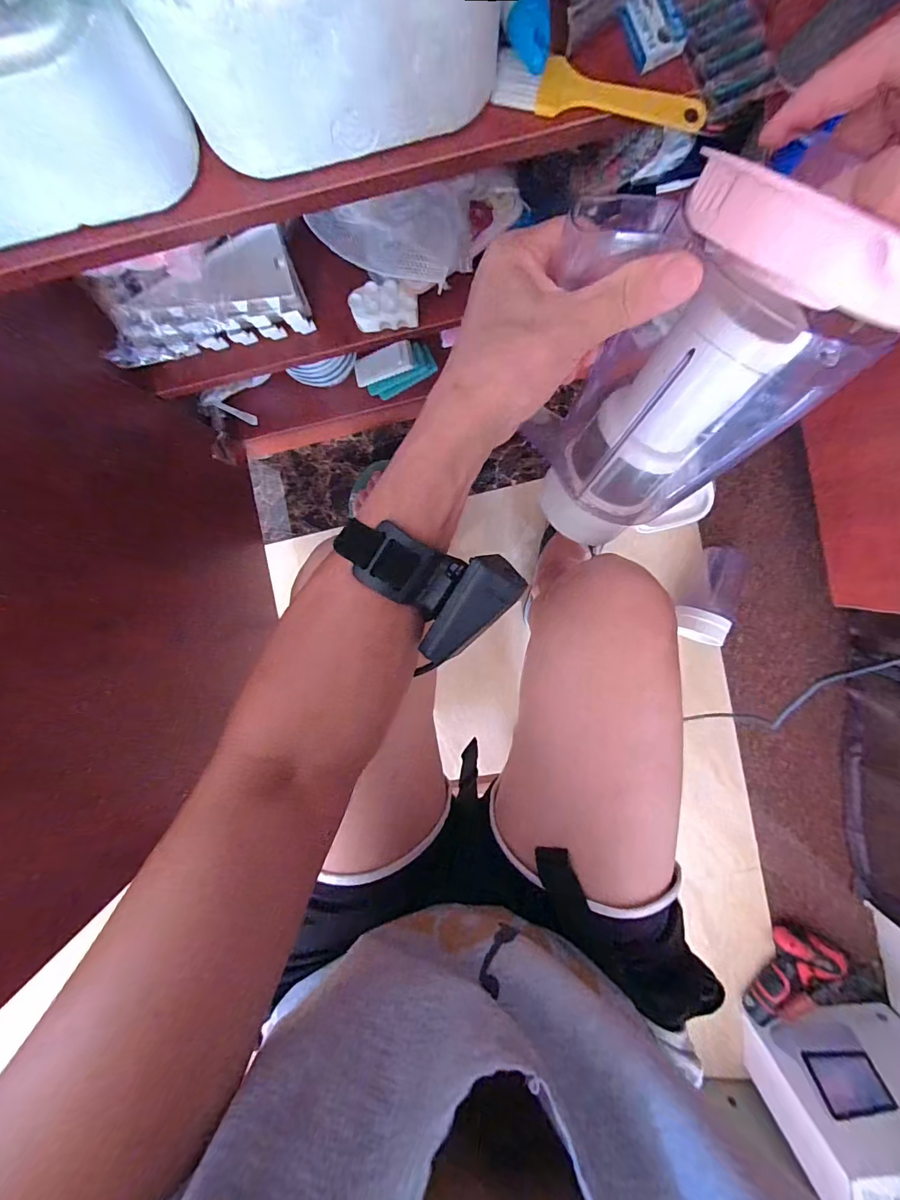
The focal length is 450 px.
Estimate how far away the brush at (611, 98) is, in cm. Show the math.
Edge pixels: (496, 80), (705, 106)
Real size across the line of sight ≈ 13.3 cm
Size in pixels = √((705 - 496)² + (106 - 80)²) = 211 px
Depth = focal length × real size / size in pixels = 450 × 13.3 / 211 = 28.4 cm
